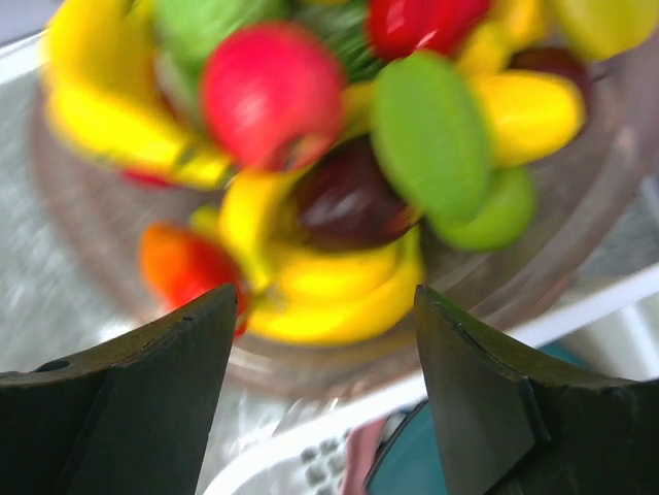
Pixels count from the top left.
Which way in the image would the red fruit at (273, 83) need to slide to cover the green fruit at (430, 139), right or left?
Right
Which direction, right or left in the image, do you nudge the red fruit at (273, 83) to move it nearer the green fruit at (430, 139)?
Right
